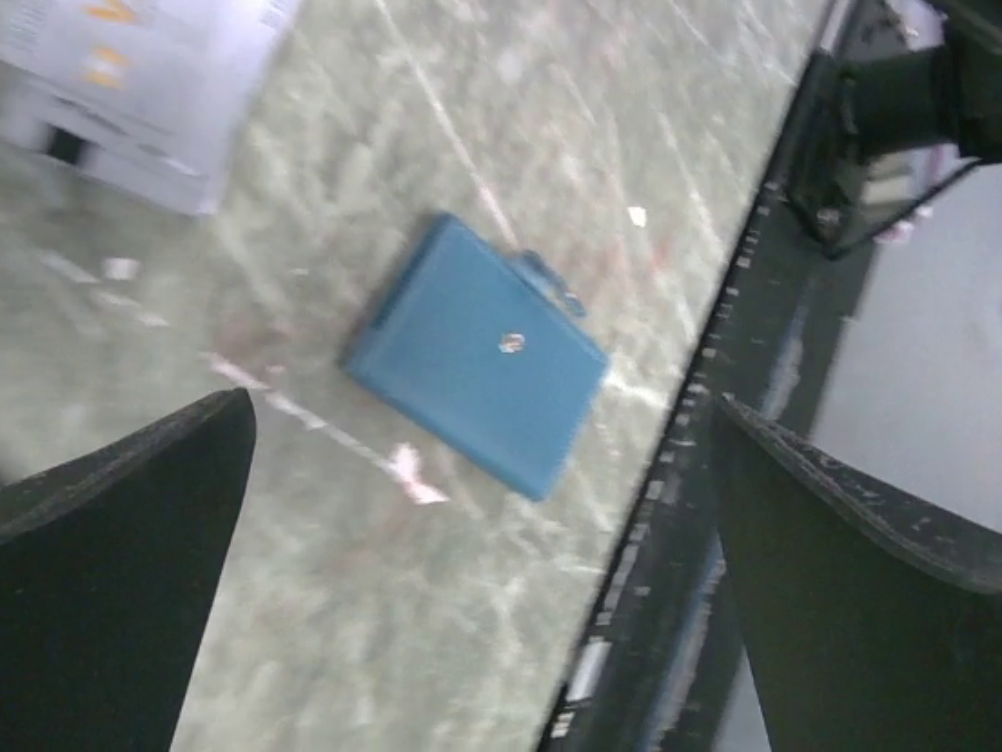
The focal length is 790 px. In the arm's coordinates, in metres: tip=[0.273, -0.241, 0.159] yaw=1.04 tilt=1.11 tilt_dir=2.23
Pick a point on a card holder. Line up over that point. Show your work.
Card holder: pixel (476, 356)
Spot straight below the gripper: (226, 401)
Error right in the picture ≈ 0.095 m
Error up in the picture ≈ 0.018 m
Picture right, in the arm's axes = (cos(yaw), sin(yaw)) = (cos(1.04), sin(1.04)) = (0.506, 0.862)
Picture up, in the arm's axes = (-sin(yaw), cos(yaw)) = (-0.862, 0.506)
Move = error right × picture right + error up × picture up = 0.095 × (0.506, 0.862) + 0.018 × (-0.862, 0.506) = (0.033, 0.091) m
Target = tip + move = (0.273, -0.241) + (0.033, 0.091) = (0.306, -0.150) m
Length of the move = √(0.033² + 0.091²) = 0.097 m
Lined up to begin with (within 0.02 m)? 0.097 ≥ 0.02, so no
